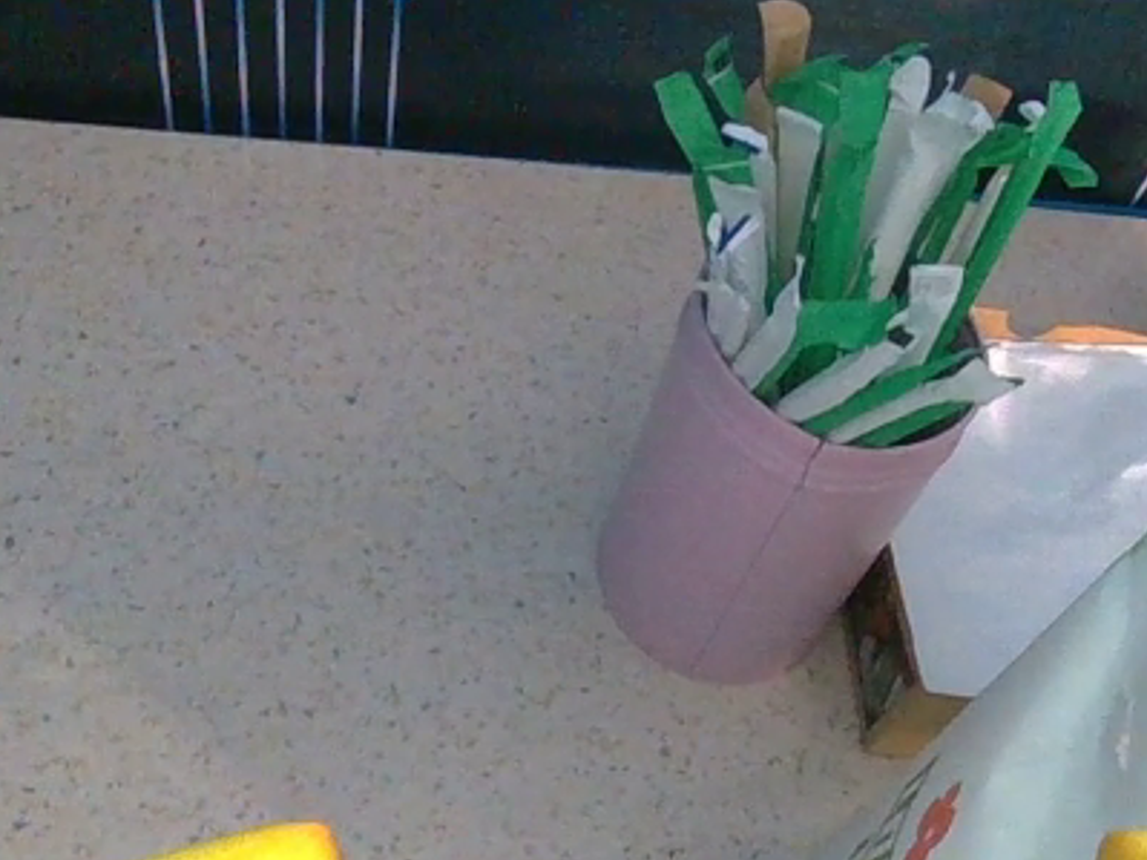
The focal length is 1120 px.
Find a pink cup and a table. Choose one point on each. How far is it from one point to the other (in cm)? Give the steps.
Pink cup: at (743, 524), depth ~ 37.4 cm
Table: at (150, 427), depth ~ 45.6 cm
Difference in the image plane ~ 24.2 cm
Depth difference = 45.6 - 37.4 = 8.2 cm
Straight-line distance = sqrt(difference in the image plane**2 + depth difference**2) = sqrt(24.2**2 + 8.2**2) = 25.6 cm
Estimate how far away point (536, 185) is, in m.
0.611
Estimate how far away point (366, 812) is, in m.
0.388
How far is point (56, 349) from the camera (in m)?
0.467
